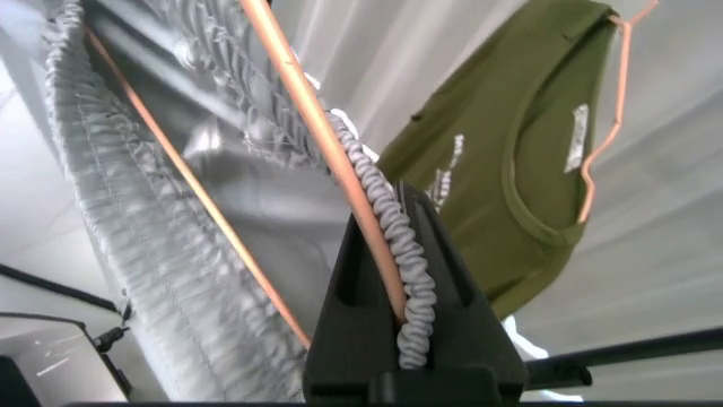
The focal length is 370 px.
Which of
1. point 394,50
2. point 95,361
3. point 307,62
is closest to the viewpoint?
point 95,361

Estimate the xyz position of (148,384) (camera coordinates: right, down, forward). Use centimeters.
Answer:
(-50.5, 44.6, 87.6)

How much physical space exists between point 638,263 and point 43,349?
1.360 m

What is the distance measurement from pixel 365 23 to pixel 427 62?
26.8cm

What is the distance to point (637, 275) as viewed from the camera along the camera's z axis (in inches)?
38.00

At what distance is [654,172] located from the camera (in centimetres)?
84.0

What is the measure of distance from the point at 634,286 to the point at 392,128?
2.983 feet

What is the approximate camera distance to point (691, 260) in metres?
0.862

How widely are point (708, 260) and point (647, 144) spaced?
31.1 centimetres

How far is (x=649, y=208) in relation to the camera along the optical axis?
877 millimetres

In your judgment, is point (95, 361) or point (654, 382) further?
point (654, 382)

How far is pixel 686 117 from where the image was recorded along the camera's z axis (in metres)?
0.764

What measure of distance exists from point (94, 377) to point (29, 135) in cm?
79.6

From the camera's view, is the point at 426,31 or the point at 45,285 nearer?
the point at 45,285

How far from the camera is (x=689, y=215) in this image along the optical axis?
82.6 cm

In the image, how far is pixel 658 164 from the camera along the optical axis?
2.721ft

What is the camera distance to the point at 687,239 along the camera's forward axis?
848 millimetres

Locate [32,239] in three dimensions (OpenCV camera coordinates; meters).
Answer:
(-0.840, 0.096, 0.933)

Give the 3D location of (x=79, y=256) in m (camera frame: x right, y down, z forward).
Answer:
(-0.736, 0.144, 0.960)

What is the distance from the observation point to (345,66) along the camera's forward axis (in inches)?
54.95

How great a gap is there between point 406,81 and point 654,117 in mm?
713

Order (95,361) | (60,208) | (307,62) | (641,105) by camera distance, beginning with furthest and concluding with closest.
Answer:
(307,62) > (60,208) > (641,105) > (95,361)

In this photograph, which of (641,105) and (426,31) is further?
(426,31)
